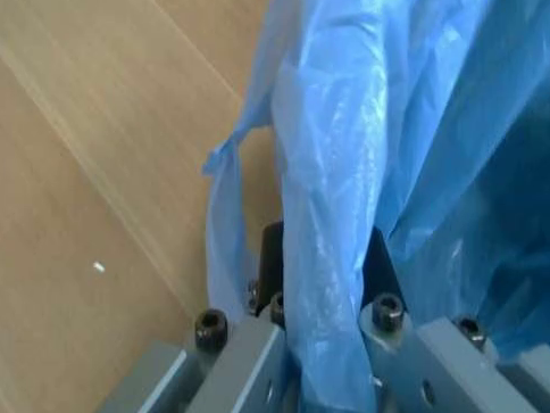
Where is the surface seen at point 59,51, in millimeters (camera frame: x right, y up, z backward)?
(-219, 118, -378)

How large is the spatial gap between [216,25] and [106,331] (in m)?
0.246

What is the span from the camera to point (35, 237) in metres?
0.331

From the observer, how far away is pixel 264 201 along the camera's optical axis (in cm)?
34.2

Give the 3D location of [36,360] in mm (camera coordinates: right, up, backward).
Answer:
(-196, -95, -304)

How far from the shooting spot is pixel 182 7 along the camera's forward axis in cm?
38.9

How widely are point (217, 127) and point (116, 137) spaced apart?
0.317 ft

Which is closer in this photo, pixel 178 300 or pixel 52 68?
pixel 178 300

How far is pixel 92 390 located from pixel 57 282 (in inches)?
3.06

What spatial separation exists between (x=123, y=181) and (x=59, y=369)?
0.130 metres

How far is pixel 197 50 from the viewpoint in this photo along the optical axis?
378mm

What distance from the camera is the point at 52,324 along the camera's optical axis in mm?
311

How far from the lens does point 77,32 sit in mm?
383

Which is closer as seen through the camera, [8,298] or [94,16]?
[8,298]

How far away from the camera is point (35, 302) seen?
0.316m

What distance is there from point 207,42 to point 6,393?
29.3 centimetres

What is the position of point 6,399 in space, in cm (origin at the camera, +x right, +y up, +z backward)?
(-21.6, -11.6, -29.6)

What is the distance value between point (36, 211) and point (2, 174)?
1.80 inches

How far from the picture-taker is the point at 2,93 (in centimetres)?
36.7

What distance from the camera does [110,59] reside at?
14.79 inches

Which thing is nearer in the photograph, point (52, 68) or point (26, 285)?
point (26, 285)
